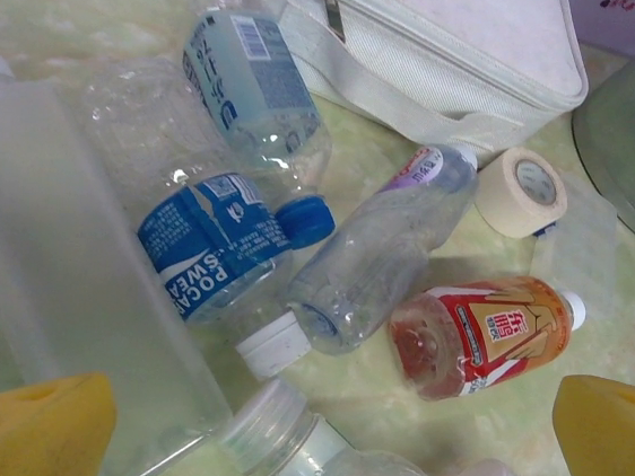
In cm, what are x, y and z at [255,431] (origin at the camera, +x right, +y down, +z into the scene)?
(-2.5, 7.9, 18.1)

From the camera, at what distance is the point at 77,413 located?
0.270ft

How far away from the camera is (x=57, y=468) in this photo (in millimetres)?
78

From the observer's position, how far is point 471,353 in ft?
0.729

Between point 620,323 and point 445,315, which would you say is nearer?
point 445,315

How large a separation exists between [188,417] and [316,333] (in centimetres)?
7.6

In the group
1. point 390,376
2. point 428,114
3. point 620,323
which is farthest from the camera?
point 620,323

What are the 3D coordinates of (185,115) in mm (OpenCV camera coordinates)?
(-63, -59, 213)

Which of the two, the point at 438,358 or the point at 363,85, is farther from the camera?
the point at 363,85

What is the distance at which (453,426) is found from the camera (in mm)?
265

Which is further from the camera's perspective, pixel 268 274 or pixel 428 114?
pixel 428 114

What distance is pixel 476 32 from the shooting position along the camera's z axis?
11.39 inches

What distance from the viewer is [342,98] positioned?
328mm

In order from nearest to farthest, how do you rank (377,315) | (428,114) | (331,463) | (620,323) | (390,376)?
1. (331,463)
2. (377,315)
3. (390,376)
4. (428,114)
5. (620,323)

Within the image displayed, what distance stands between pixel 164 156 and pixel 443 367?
0.174 m

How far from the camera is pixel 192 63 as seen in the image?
26.5 centimetres

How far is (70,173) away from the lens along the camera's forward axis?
0.187 m

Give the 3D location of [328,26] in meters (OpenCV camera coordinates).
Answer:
(0.007, -0.135, 0.279)

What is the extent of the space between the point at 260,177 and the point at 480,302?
0.136m

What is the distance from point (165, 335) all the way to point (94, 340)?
25 mm

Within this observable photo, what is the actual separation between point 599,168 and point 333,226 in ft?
1.108

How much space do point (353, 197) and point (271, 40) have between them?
0.376 feet

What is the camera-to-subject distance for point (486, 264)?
1.096 ft
